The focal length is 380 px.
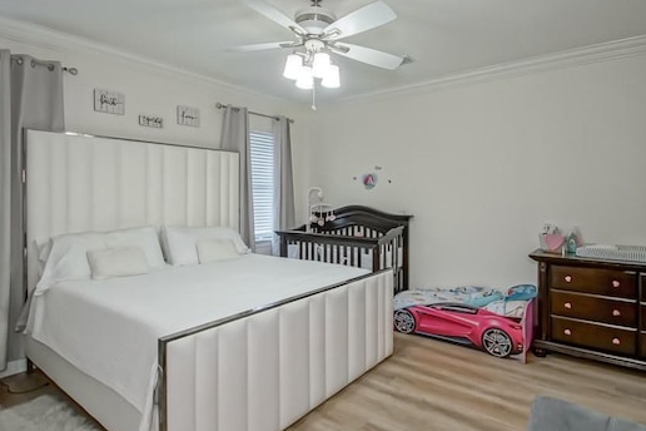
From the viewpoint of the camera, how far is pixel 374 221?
4313 millimetres

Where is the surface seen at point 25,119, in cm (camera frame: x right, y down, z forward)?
(-214, -70, 285)

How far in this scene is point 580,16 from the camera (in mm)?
2403

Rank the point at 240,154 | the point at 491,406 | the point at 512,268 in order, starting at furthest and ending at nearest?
the point at 240,154
the point at 512,268
the point at 491,406

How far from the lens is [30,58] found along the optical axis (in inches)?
112

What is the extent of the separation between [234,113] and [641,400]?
13.8 ft

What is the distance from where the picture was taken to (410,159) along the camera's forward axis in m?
4.21

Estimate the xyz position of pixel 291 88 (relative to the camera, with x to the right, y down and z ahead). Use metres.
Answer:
(-0.35, -1.46, 4.27)

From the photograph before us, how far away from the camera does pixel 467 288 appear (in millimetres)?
3726

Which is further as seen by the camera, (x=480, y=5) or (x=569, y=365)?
(x=569, y=365)

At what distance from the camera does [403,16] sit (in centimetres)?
248

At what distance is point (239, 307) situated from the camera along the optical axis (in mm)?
2025

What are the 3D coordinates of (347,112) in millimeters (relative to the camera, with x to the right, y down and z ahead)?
(325, -1328, 4745)

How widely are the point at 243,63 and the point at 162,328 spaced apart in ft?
8.59

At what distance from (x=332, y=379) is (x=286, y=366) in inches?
18.7

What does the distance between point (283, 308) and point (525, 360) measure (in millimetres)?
2085

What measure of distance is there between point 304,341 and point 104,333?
3.36ft

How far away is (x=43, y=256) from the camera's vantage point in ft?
9.25

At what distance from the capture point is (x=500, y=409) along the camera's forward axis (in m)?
2.26

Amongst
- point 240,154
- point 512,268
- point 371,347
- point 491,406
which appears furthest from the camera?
point 240,154

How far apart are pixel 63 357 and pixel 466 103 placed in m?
3.87

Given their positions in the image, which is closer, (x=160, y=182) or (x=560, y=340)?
(x=560, y=340)

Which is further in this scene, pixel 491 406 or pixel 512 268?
pixel 512 268
